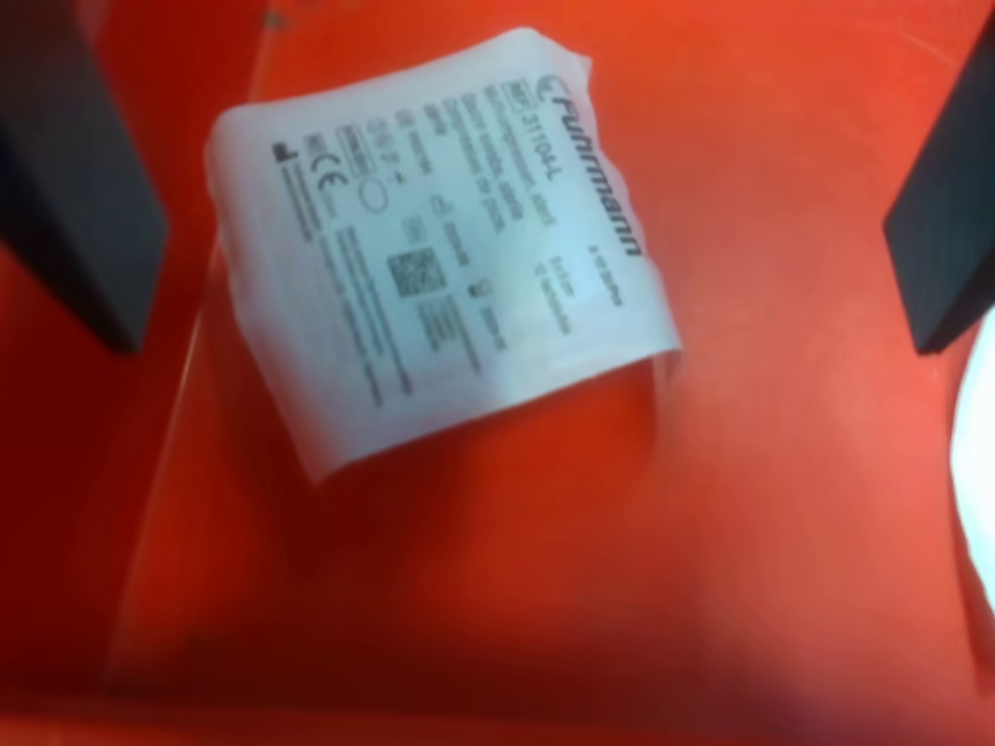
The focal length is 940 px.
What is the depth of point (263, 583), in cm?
16.2
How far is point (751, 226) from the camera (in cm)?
19.8
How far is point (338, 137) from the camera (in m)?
0.169
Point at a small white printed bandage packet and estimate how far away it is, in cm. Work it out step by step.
Position in the image: (432, 241)
Endpoints: (235, 309), (622, 182)
Span in the image = sqrt((622 - 235)^2 + (309 - 182)^2) = 407 px
Real span: about 7.3 cm
Distance from the camera = focal length * real span / span in the image = 940 * 7.3 / 407 = 16.9 cm
